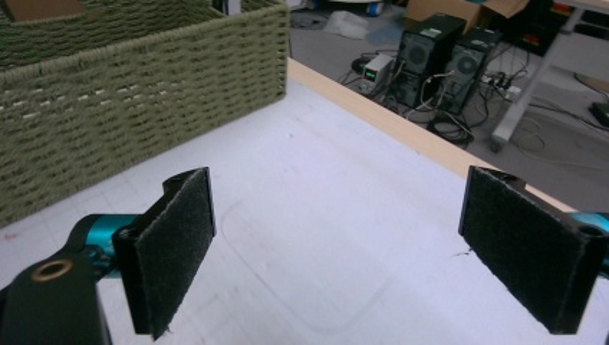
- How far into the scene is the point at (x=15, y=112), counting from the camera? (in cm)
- 22.4cm
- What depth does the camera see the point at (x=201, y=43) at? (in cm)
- 29.8cm
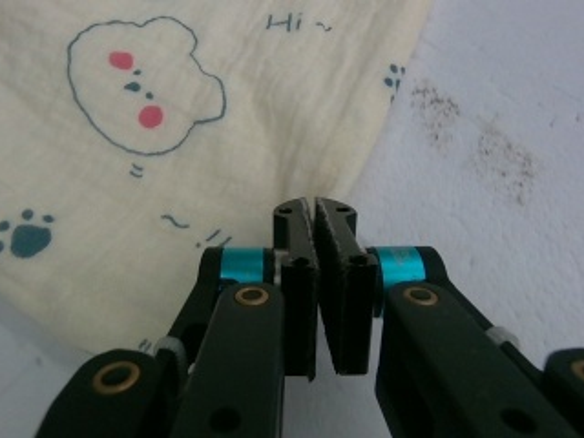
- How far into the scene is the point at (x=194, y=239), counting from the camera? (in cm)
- 11.4cm
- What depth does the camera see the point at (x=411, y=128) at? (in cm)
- 13.6cm
